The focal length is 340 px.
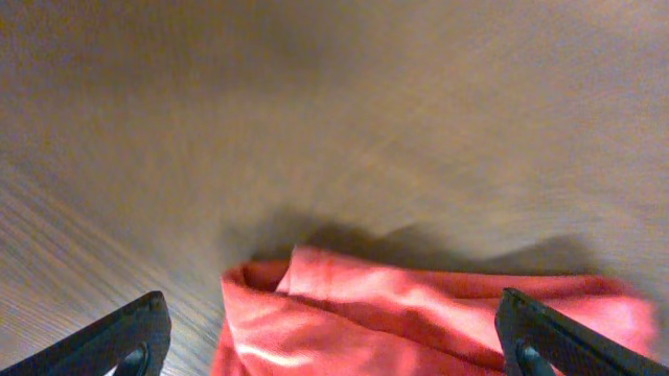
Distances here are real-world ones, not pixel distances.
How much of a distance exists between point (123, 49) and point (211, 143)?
0.075 metres

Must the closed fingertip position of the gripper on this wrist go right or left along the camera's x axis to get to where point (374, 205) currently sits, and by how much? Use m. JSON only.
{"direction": "right", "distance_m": 0.022}

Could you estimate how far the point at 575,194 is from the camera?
180 millimetres

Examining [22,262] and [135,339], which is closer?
[135,339]

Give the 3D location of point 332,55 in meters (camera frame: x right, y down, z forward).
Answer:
(-0.001, -0.073, 0.187)

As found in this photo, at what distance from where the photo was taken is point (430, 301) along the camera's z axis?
6.57 inches

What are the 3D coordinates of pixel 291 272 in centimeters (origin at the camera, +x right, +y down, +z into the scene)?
(-2.3, 4.3, 17.4)

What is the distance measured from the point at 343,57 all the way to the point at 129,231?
6.06 inches

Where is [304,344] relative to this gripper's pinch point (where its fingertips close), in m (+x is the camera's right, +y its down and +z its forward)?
(-0.014, 0.042, 0.069)

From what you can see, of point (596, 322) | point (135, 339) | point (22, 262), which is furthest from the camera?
point (22, 262)

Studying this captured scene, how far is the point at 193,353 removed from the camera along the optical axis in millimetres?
187

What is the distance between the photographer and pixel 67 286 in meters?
0.190

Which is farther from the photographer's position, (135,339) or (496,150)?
(496,150)

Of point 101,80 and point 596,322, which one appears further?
point 101,80

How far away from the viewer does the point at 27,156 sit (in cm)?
19.3

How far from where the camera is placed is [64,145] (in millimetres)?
192

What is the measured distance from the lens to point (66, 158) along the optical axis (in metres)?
0.192

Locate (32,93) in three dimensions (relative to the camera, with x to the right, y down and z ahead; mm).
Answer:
(-174, -55, 193)

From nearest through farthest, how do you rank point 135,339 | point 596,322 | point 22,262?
point 135,339 → point 596,322 → point 22,262

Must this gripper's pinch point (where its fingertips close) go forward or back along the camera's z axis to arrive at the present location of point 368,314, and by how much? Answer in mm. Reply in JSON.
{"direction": "forward", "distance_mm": 74}

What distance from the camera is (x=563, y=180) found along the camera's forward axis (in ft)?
0.593

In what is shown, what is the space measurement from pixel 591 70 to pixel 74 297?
31.2 cm

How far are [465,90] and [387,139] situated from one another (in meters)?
0.050

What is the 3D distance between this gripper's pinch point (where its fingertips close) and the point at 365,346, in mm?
82

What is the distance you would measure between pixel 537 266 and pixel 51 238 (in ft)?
0.887

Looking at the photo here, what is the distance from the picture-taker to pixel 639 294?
0.178 metres

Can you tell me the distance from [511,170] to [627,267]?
3.15 inches
